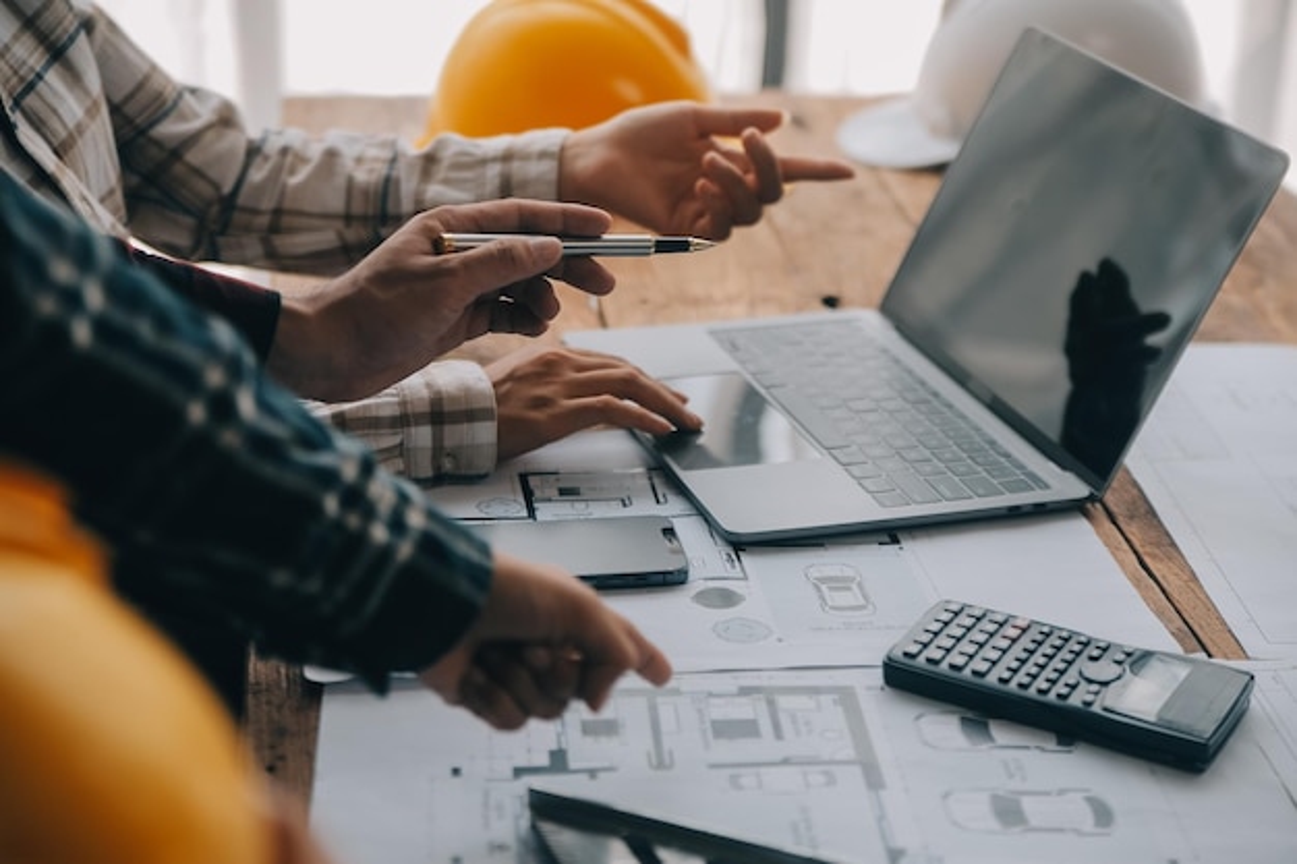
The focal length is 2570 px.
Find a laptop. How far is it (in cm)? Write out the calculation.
Pixel: (978, 322)
Endpoints: (705, 508), (1258, 141)
Span in pixels = sqrt((1258 - 705)**2 + (508 - 141)**2) = 664 px
True span ~ 32.2 cm
Depth = focal length * true span / span in pixels = 2570 * 32.2 / 664 = 124.6 cm
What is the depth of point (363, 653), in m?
0.849
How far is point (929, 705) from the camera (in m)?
1.027
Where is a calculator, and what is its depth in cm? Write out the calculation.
Pixel: (1070, 684)
Endpoints: (896, 647), (1240, 717)
Span in pixels = sqrt((1240 - 896)**2 + (717 - 647)**2) = 351 px
True span ~ 14.0 cm
Depth = focal length * true span / span in pixels = 2570 * 14.0 / 351 = 102.5 cm
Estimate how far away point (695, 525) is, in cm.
115.3
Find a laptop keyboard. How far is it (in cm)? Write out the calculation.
Pixel: (877, 413)
Endpoints: (715, 330), (1043, 487)
Span in pixels = sqrt((1043 - 715)**2 + (487 - 330)**2) = 364 px
True span ~ 17.7 cm
Depth = focal length * true span / span in pixels = 2570 * 17.7 / 364 = 125.0 cm
